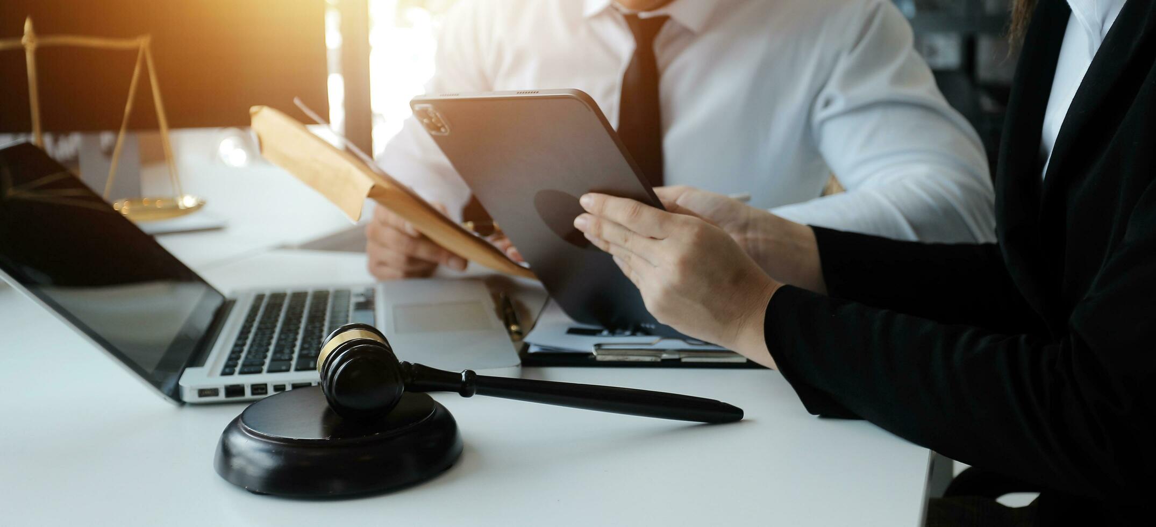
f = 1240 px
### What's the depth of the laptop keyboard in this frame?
0.855 metres.

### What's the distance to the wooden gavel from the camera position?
About 0.648 metres from the camera.

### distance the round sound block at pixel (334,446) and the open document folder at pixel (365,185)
approx 0.241 metres

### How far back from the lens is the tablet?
Maybe 0.835 metres.

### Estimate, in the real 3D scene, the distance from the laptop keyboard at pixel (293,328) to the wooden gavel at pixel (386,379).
Looks like 0.228 metres.

